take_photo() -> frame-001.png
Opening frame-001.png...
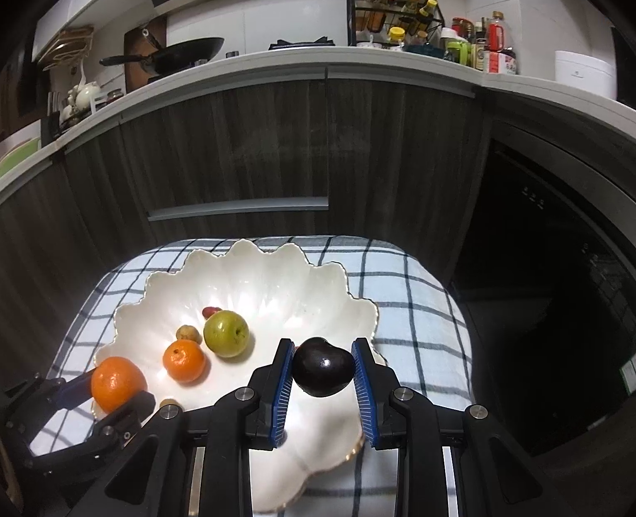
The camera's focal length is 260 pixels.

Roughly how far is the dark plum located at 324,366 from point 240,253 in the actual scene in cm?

22.8 cm

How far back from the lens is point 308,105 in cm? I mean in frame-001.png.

50.8 cm

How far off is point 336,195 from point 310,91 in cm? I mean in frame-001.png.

27.8 cm

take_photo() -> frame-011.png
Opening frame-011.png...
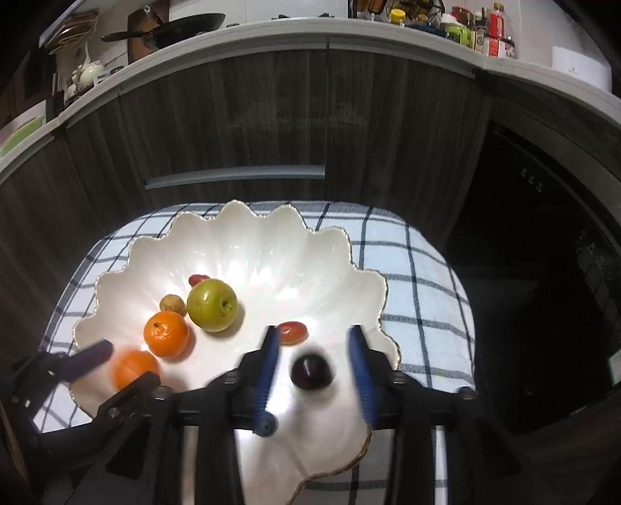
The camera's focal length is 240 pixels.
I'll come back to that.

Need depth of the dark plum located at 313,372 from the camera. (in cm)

15.8 cm

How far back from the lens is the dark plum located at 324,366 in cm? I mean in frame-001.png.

10.1 cm

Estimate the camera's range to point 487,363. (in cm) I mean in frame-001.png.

51.2 cm

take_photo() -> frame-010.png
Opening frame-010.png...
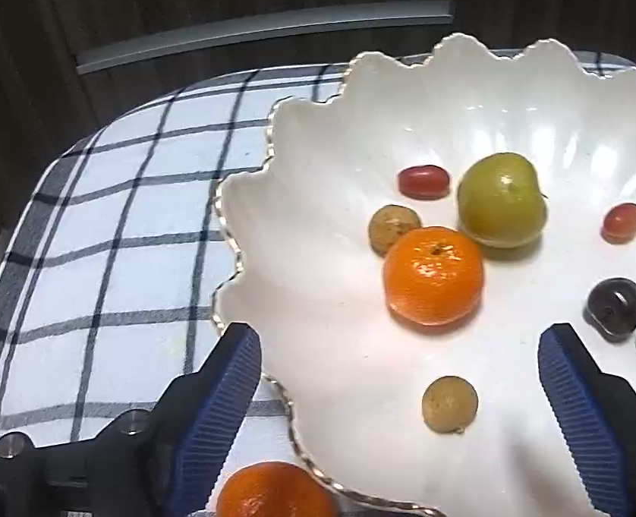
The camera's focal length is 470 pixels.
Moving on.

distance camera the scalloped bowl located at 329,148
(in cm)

24.7 cm

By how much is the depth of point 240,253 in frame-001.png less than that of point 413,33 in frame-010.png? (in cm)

30.4 cm

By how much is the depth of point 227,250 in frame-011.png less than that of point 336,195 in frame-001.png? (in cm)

39.7 cm

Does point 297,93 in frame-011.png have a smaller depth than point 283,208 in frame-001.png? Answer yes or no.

Yes

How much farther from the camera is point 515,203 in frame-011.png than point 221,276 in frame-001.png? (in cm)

5.2 cm

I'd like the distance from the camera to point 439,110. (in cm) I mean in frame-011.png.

42.6 cm

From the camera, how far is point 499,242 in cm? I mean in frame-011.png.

43.1 cm

